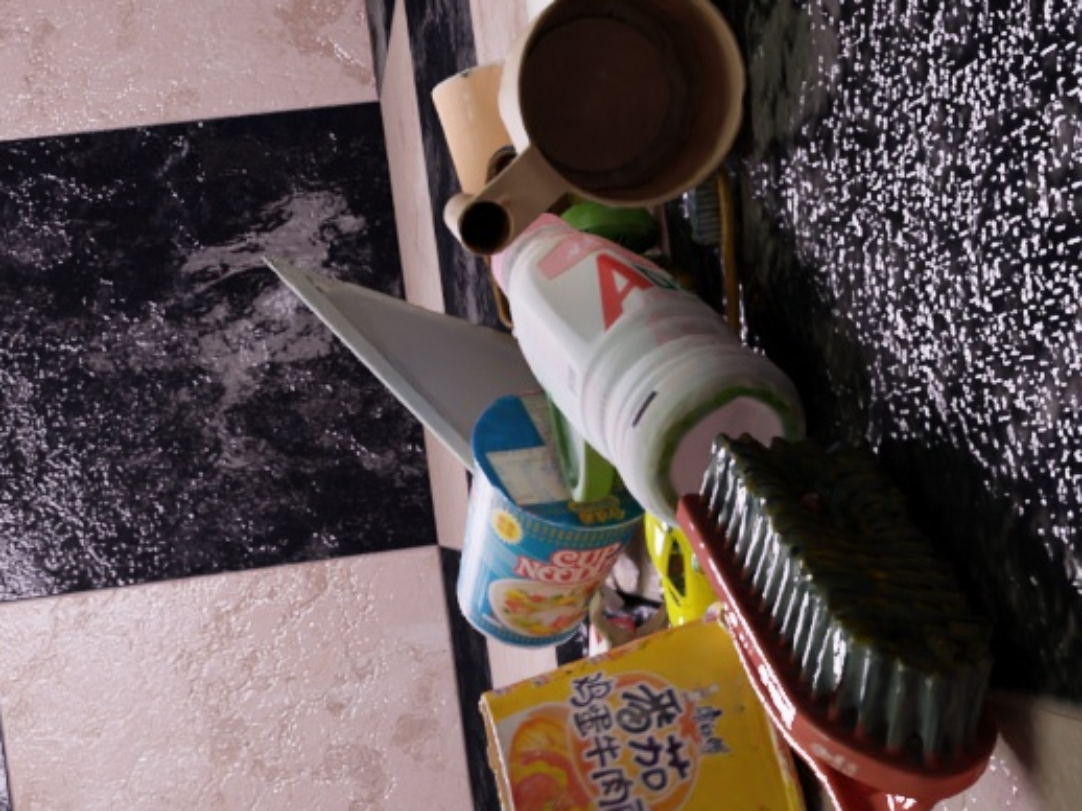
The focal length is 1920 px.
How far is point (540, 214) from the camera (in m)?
0.975
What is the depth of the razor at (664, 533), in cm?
79.1
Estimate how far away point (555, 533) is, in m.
0.927
